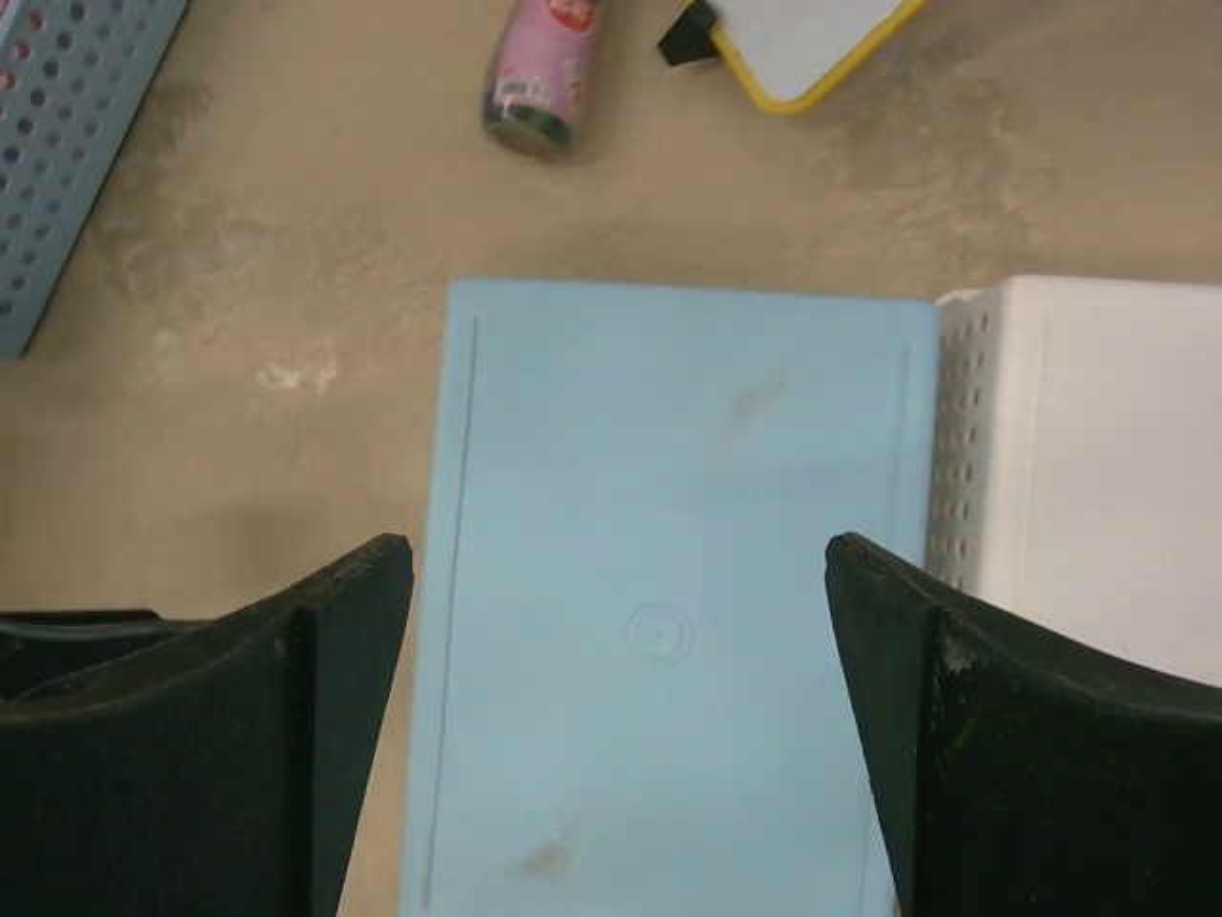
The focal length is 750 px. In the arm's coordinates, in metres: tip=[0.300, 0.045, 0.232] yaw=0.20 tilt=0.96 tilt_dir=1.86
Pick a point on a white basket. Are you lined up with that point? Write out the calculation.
White basket: pixel (1075, 514)
Where the gripper would land if lowered vertically: (669, 531)
Offset right in the picture: about 0.147 m
Offset up in the picture: about 0.005 m
Picture right, in the arm's axes = (cos(yaw), sin(yaw)) = (cos(0.20), sin(0.20)) = (0.980, 0.199)
Picture up, in the arm's axes = (-sin(yaw), cos(yaw)) = (-0.199, 0.980)
Move = offset right * picture right + offset up * picture up = 0.147 * (0.980, 0.199) + 0.005 * (-0.199, 0.980) = (0.143, 0.034) m
New position = tip + move = (0.300, 0.045) + (0.143, 0.034) = (0.443, 0.079) m
Length of the move = sqrt(0.143^2 + 0.034^2) = 0.147 m
Lined up (within 0.02 m)? 0.147 >= 0.02, so no
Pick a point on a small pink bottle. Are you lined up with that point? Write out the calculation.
Small pink bottle: pixel (537, 94)
Where the gripper would land if lowered vertically: (669, 531)
Offset right in the picture: about -0.058 m
Offset up in the picture: about 0.194 m
Picture right, in the arm's axes = (cos(yaw), sin(yaw)) = (cos(0.20), sin(0.20)) = (0.980, 0.199)
Picture up, in the arm's axes = (-sin(yaw), cos(yaw)) = (-0.199, 0.980)
Move = offset right * picture right + offset up * picture up = -0.058 * (0.980, 0.199) + 0.194 * (-0.199, 0.980) = (-0.095, 0.179) m
New position = tip + move = (0.300, 0.045) + (-0.095, 0.179) = (0.205, 0.224) m
Length of the move = sqrt((-0.095)^2 + 0.179^2) = 0.203 m
Lined up (within 0.02 m)? 0.203 >= 0.02, so no
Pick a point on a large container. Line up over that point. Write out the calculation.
Large container: pixel (79, 58)
Where the gripper would land if lowered vertically: (669, 531)
Offset right in the picture: about -0.280 m
Offset up in the picture: about 0.227 m
Picture right, in the arm's axes = (cos(yaw), sin(yaw)) = (cos(0.20), sin(0.20)) = (0.980, 0.199)
Picture up, in the arm's axes = (-sin(yaw), cos(yaw)) = (-0.199, 0.980)
Move = offset right * picture right + offset up * picture up = -0.280 * (0.980, 0.199) + 0.227 * (-0.199, 0.980) = (-0.320, 0.167) m
New position = tip + move = (0.300, 0.045) + (-0.320, 0.167) = (-0.020, 0.212) m
Length of the move = sqrt((-0.320)^2 + 0.167^2) = 0.361 m
Lined up to begin with (within 0.02 m)? 0.361 >= 0.02, so no
